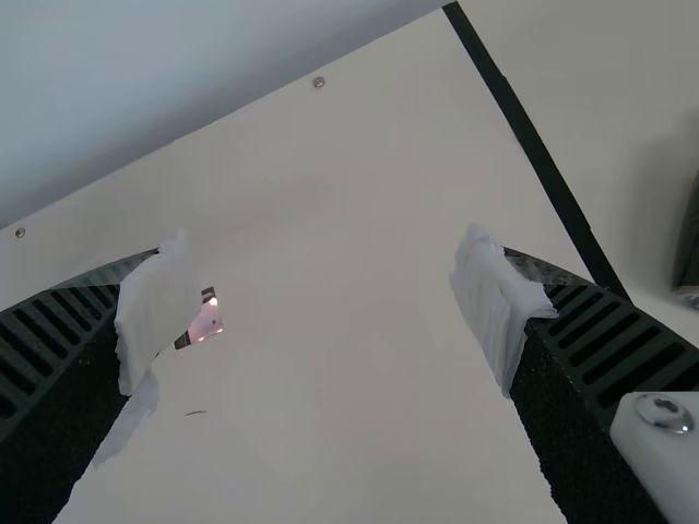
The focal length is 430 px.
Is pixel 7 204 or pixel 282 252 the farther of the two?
pixel 7 204

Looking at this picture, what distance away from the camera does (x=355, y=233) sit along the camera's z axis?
44.3 cm

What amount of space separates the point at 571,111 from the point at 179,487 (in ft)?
1.77

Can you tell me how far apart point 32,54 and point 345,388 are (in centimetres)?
46.0

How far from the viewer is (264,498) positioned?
405 millimetres

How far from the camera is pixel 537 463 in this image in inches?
13.95

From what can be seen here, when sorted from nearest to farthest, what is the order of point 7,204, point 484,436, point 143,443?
point 484,436, point 143,443, point 7,204

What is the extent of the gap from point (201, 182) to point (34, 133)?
0.712 ft

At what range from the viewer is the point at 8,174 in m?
0.56

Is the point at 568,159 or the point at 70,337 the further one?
the point at 568,159

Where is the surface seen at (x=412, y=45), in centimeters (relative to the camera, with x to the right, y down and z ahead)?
(7.0, -24.3, 47.9)

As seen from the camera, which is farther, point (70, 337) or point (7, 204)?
point (7, 204)

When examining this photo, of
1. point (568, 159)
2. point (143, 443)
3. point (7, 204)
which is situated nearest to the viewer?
point (568, 159)

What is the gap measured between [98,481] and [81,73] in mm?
443

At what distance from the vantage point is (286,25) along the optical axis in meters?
0.49

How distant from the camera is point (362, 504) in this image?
0.38 m

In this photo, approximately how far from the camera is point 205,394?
1.457 feet

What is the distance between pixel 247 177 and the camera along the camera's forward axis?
49.2 cm

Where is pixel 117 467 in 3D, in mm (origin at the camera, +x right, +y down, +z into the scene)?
(-247, 219, 450)

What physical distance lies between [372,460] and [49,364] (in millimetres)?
364

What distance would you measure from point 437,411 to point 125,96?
1.634 ft

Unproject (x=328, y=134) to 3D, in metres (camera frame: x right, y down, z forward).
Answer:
(-0.025, -0.141, 0.478)

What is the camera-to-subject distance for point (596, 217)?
0.39 meters
